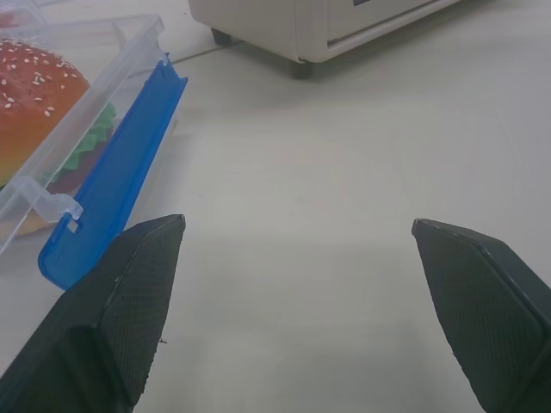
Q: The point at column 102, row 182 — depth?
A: about 0.131 m
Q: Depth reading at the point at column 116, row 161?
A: about 0.141 m
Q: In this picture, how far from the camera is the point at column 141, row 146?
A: about 0.160 m
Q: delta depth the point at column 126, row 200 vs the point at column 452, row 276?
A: about 0.056 m
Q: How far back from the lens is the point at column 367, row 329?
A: about 0.111 m
